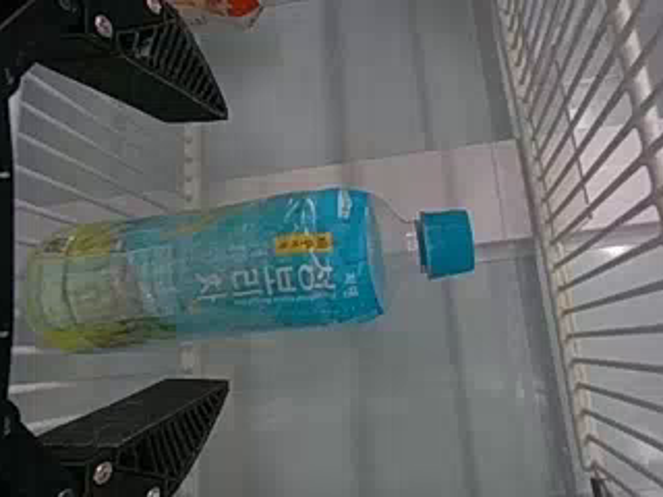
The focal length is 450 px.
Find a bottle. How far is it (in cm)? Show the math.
Pixel: (274, 264)
Endpoints: (28, 289), (471, 242)
Size in the image = √((471 - 28)² + (289 - 242)²) = 445 px
True size ≈ 20.2 cm
Depth = focal length × true size / size in the image = 450 × 20.2 / 445 = 20.4 cm
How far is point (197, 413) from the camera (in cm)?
15.1
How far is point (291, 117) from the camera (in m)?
0.40
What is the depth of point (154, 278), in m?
0.20
